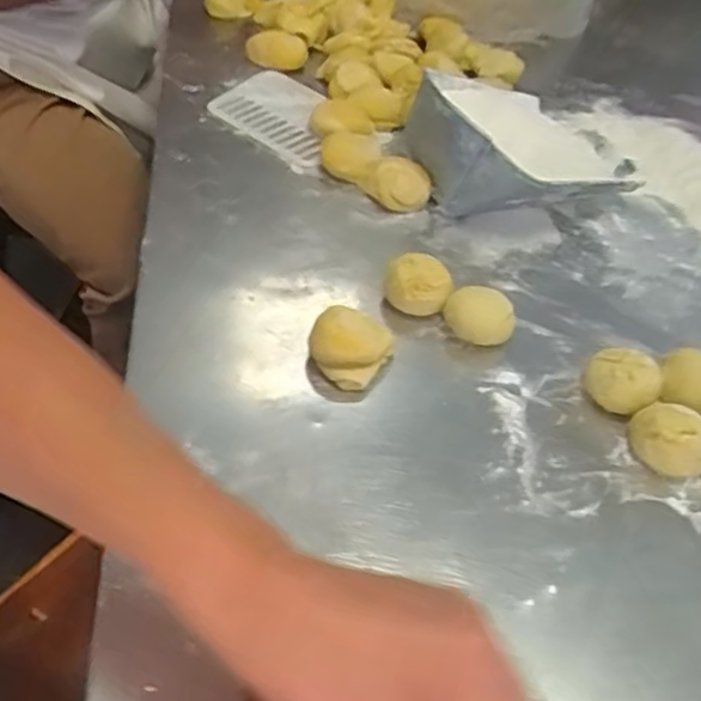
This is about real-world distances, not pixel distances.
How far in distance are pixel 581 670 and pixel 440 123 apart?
42.5cm

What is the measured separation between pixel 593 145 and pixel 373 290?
33.0 centimetres

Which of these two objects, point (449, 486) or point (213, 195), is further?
point (213, 195)

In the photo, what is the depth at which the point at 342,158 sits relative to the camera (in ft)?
2.22

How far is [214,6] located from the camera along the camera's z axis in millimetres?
852

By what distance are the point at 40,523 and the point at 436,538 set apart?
119.1 cm

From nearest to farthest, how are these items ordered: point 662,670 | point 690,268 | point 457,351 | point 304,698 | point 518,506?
1. point 304,698
2. point 662,670
3. point 518,506
4. point 457,351
5. point 690,268

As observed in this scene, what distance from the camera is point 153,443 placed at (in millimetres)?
295

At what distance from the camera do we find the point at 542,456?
17.70 inches

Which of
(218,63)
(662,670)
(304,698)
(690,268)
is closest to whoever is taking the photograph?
(304,698)

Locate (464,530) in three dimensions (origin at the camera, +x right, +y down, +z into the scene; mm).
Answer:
(63, 100, 410)

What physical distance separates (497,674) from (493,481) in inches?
7.38

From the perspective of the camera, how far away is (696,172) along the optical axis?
25.68 inches

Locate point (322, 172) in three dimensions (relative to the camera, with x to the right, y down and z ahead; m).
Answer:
(-0.025, -0.158, 0.658)

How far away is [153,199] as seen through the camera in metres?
0.60

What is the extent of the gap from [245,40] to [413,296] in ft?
1.53

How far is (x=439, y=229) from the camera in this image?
24.83 inches

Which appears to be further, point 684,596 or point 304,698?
point 684,596

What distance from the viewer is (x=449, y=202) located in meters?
0.62

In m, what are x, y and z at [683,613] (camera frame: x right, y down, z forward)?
(0.174, 0.137, 0.386)

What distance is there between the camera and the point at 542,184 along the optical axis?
1.925ft

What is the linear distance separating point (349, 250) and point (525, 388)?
0.18m

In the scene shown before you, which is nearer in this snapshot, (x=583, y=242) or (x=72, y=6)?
(x=583, y=242)
